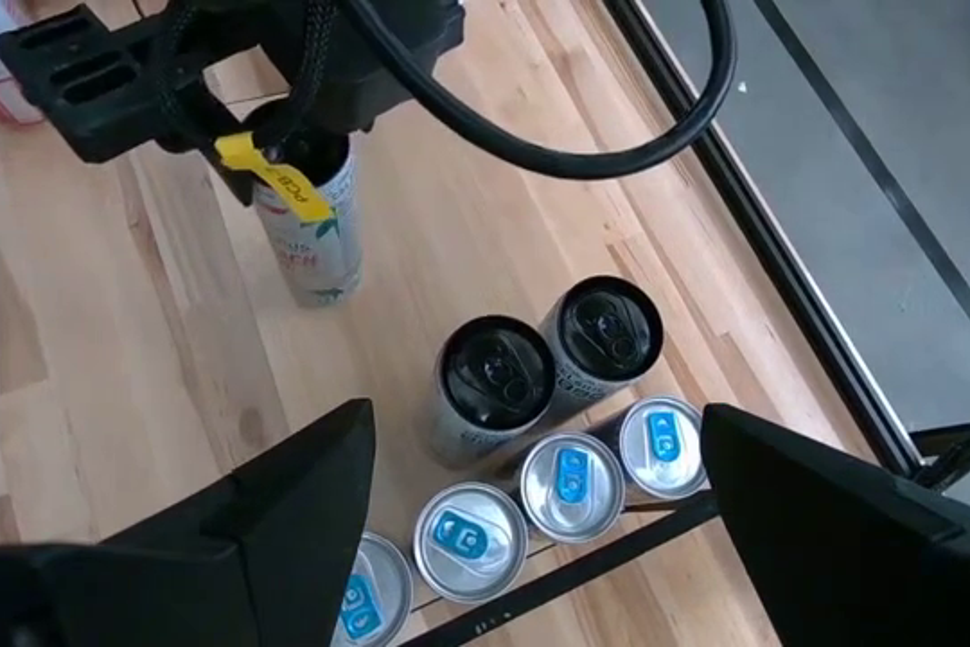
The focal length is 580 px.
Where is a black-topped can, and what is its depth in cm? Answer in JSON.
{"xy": [600, 326], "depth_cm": 28.7}
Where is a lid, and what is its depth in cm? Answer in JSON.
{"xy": [572, 486], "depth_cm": 27.8}
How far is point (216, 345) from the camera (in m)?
0.442
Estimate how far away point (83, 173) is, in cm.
46.7
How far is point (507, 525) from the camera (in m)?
0.267
